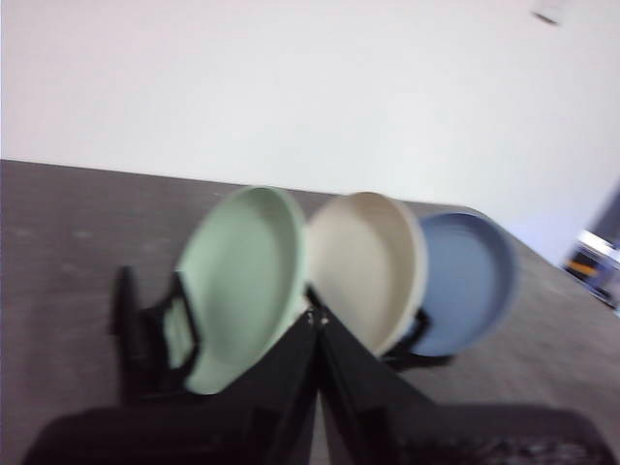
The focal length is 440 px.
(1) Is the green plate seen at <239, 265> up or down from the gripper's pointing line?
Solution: down
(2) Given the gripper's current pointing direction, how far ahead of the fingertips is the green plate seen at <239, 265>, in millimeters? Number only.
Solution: 298
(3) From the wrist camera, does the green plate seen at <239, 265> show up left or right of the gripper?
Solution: left
